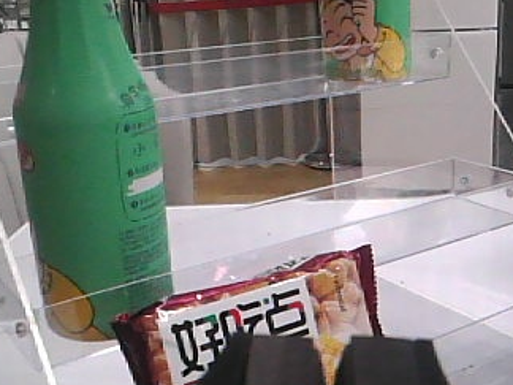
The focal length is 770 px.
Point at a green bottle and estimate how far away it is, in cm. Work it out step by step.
Location: (86, 124)
Endpoints: (15, 125), (152, 106)
Size in pixels = sqrt((152 - 15)^2 + (125 - 106)^2) = 138 px
Actual size ≈ 6.2 cm
Depth = focal length * actual size / size in pixels = 770 * 6.2 / 138 = 34.6 cm
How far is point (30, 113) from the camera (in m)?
0.35
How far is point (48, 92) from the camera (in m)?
0.35
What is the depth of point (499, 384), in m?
0.53
